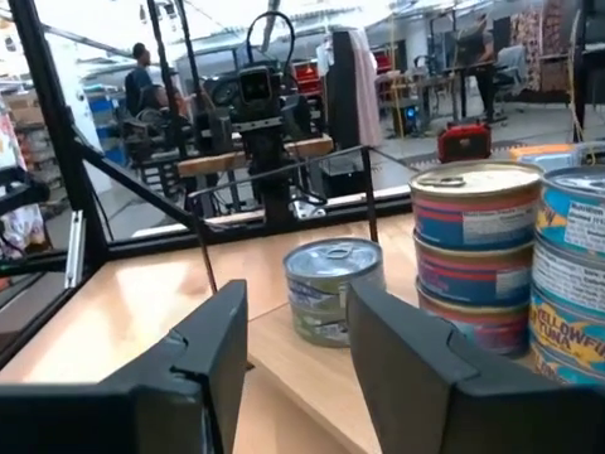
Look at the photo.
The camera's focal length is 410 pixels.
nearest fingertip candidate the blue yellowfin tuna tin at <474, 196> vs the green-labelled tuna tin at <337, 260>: The blue yellowfin tuna tin
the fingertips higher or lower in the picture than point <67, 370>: Higher
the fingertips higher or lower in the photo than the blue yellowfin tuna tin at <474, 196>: Lower
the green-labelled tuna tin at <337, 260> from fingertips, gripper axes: 2.1 inches to the right, 3.6 inches down and 8.3 inches forward
